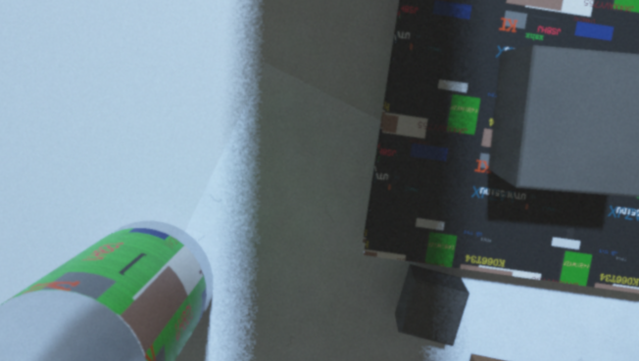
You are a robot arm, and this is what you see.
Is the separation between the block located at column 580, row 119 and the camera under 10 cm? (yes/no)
No
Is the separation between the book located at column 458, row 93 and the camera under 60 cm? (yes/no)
Yes
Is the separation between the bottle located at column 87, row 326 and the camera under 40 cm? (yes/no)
Yes
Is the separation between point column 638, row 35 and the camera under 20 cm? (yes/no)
No
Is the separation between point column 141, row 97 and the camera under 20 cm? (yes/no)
No
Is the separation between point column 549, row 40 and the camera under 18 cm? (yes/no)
No
